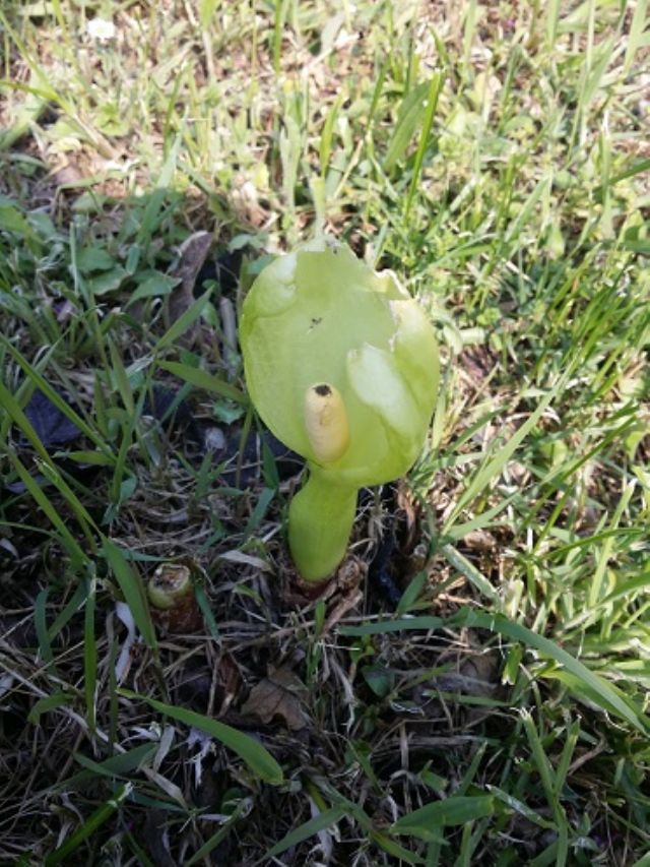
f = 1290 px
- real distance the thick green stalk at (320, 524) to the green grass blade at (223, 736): 9 centimeters
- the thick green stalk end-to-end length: 4 centimeters
